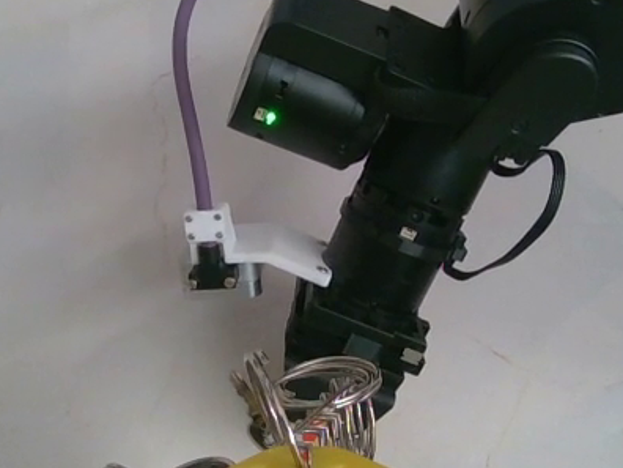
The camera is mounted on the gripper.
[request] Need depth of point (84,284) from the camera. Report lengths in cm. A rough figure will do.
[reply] Roughly 39 cm
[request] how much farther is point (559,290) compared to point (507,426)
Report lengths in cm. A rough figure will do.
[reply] Roughly 9 cm
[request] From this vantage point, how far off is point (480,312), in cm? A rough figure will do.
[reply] Roughly 47 cm
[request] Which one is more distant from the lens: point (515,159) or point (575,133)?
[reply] Point (575,133)
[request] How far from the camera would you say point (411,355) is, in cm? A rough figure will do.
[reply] Roughly 29 cm
